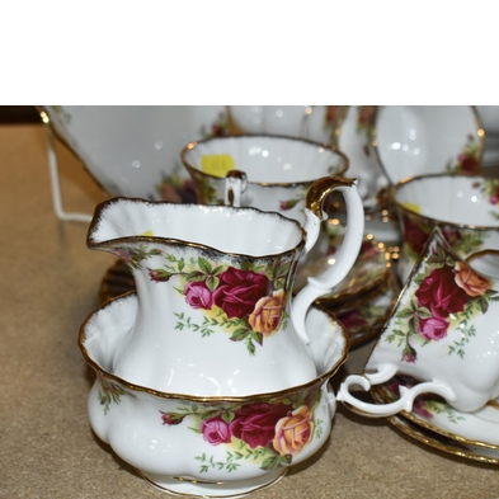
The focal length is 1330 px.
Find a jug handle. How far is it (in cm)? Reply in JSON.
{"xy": [345, 248], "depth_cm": 61.3}
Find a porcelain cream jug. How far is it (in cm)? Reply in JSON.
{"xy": [220, 292], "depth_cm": 57.3}
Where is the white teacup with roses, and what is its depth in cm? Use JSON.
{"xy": [455, 338], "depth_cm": 63.6}
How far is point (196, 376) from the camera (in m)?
0.584
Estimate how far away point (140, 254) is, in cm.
56.7
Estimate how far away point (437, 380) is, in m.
0.646
